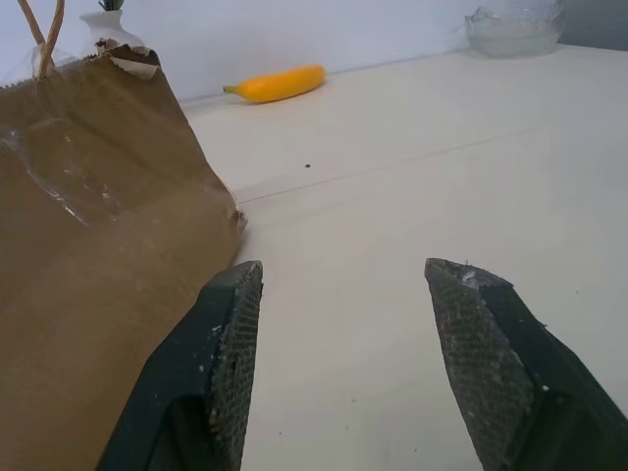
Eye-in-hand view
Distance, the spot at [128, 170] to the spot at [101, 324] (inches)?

Roughly 3.4 inches in a straight line.

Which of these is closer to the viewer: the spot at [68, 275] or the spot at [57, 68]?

the spot at [68, 275]

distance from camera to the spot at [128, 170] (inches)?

Close to 7.9 inches.

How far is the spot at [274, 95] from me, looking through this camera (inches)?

That's 22.8 inches.

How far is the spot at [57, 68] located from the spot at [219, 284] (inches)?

I'd say 6.4 inches.

